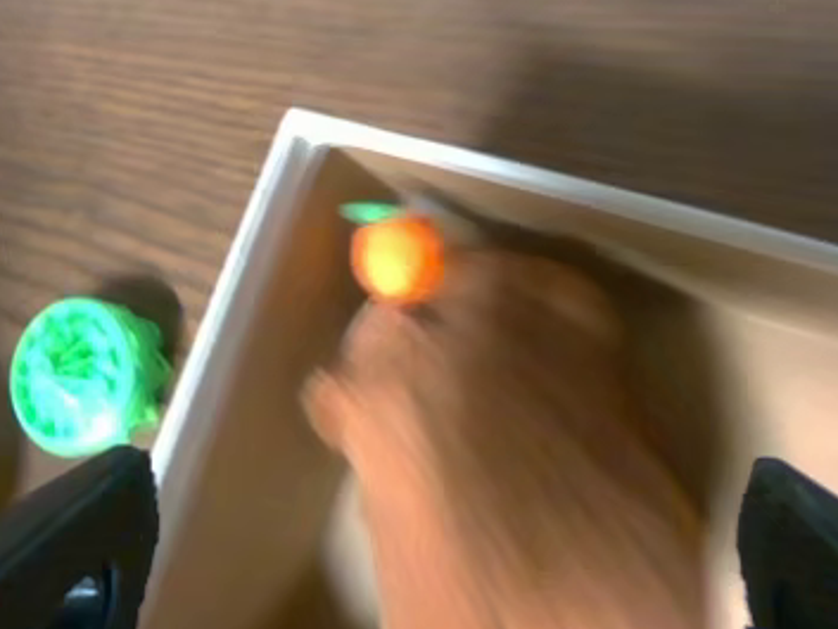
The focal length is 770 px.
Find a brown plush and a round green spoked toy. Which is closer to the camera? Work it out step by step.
Brown plush: pixel (530, 518), depth ≈ 15.5 cm
Round green spoked toy: pixel (89, 364), depth ≈ 26.0 cm
Compare the depths: 15.5 < 26.0
Answer: brown plush
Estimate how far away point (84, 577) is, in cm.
8.0
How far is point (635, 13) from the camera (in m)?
0.25
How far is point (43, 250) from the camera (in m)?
0.31
